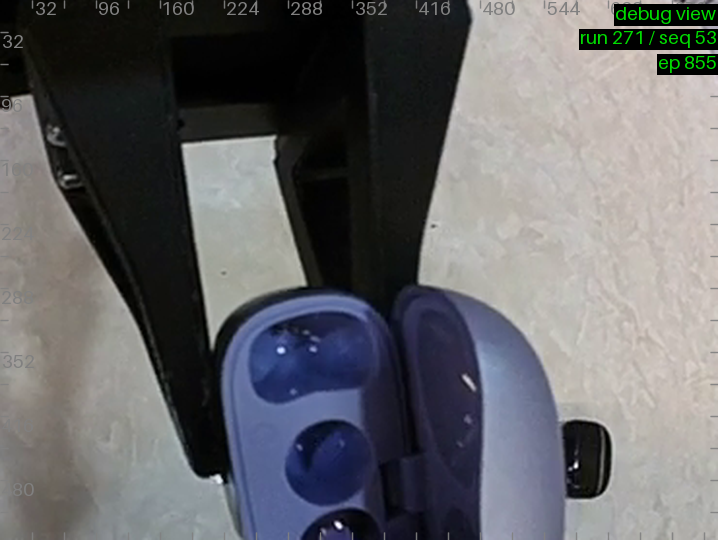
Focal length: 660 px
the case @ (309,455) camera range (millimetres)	95
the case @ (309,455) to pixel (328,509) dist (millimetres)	9
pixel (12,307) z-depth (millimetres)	318
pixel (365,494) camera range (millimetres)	94
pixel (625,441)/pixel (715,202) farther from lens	pixel (715,202)
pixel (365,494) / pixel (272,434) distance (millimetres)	17
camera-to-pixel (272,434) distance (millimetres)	90
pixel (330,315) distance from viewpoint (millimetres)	94
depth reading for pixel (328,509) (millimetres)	92
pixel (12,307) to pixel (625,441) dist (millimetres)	422
